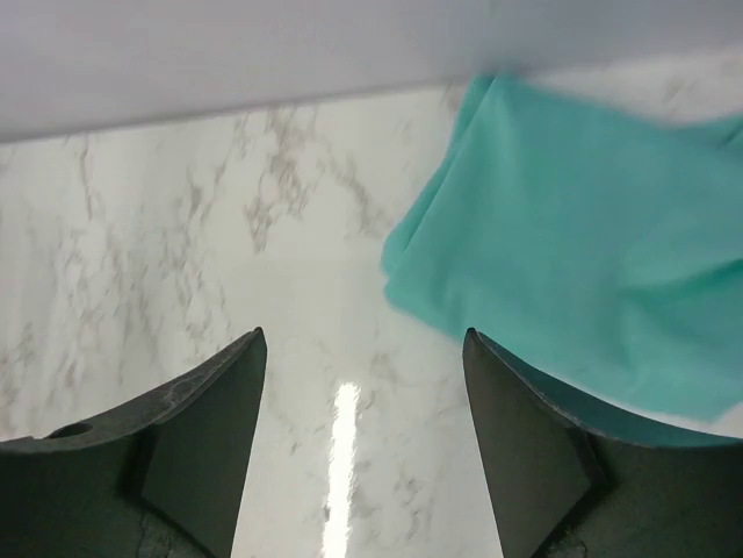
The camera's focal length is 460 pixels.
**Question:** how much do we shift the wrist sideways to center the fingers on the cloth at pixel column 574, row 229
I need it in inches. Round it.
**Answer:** right 5

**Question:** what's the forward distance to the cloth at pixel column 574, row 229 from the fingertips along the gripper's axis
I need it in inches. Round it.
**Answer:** 5

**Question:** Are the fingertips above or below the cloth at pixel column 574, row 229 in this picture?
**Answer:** below

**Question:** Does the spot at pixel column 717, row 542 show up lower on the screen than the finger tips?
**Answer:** yes

